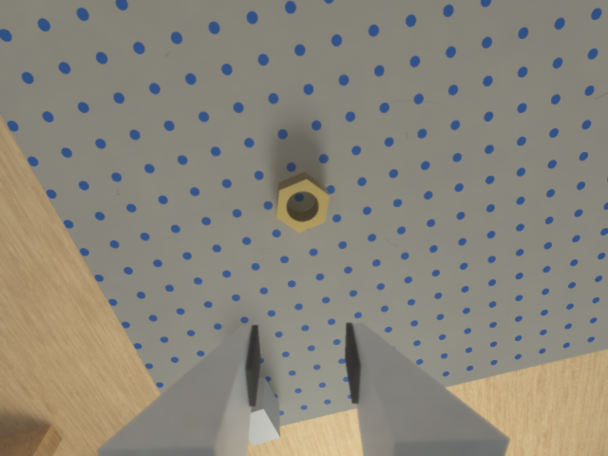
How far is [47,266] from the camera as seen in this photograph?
3.999 feet

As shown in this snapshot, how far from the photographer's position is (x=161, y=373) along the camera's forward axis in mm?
306

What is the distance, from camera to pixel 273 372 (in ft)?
1.033

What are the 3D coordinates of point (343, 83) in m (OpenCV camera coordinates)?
(0.024, -0.088, 0.223)

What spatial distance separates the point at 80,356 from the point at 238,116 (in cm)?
151.0

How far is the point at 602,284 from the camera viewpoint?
30.3 cm

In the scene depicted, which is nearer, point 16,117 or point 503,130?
point 16,117

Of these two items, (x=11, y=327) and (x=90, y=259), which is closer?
(x=90, y=259)

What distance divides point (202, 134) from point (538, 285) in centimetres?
28.2

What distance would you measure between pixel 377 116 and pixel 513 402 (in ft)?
6.277

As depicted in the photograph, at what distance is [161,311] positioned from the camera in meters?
0.280

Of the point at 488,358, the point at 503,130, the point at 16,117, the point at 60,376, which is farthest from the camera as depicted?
the point at 60,376

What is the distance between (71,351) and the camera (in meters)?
1.368

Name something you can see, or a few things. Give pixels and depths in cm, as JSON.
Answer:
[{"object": "block", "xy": [264, 415], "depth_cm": 28.9}, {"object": "nut", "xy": [305, 217], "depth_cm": 24.7}]

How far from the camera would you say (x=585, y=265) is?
29.4 cm

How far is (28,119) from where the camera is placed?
0.713ft

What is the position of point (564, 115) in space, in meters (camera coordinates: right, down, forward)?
(0.171, -0.074, 0.242)

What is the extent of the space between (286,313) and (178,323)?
0.277 feet
